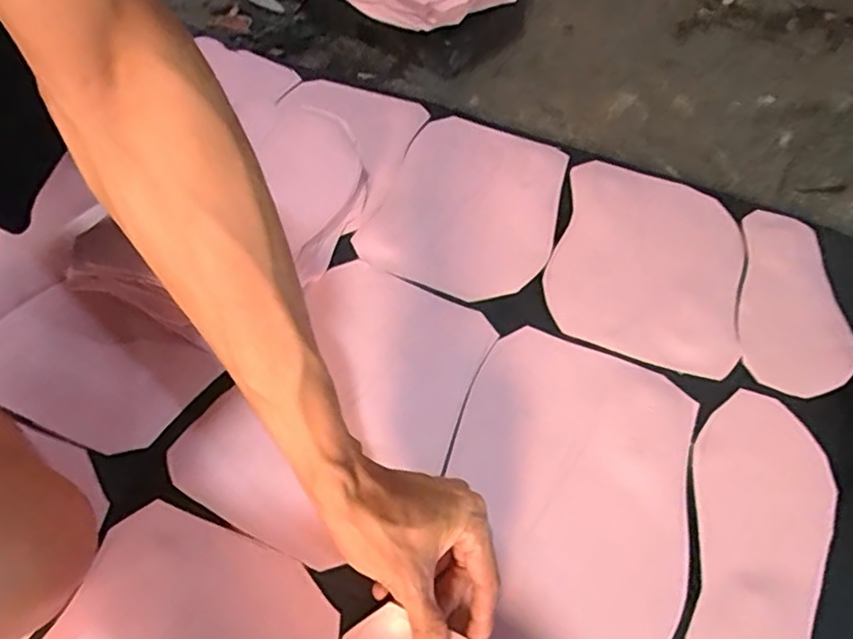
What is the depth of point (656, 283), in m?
0.642
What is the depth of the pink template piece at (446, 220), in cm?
68.5
